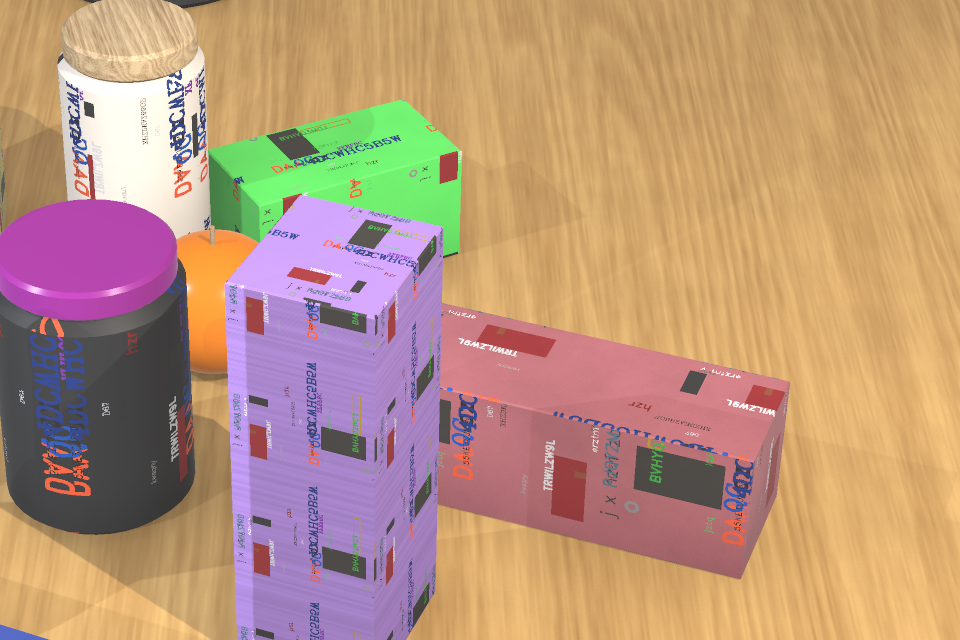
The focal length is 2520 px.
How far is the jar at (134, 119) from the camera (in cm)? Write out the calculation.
Actual size ≈ 7.3 cm
Opposite edges: (62, 122), (206, 117)
Size in the image = sqrt((206 - 62)^2 + (122 - 117)^2) = 144 px
Distance from the camera = focal length * actual size / size in the image = 2520 * 7.3 / 144 = 127.8 cm
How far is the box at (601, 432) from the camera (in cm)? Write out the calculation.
Actual size ≈ 9.4 cm
Opposite edges: (578, 538), (622, 344)
Size in the image = sqrt((622 - 578)^2 + (538 - 344)^2) = 199 px
Distance from the camera = focal length * actual size / size in the image = 2520 * 9.4 / 199 = 119.0 cm
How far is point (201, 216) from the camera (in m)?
1.32
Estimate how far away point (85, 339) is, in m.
1.11
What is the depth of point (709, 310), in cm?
134.9
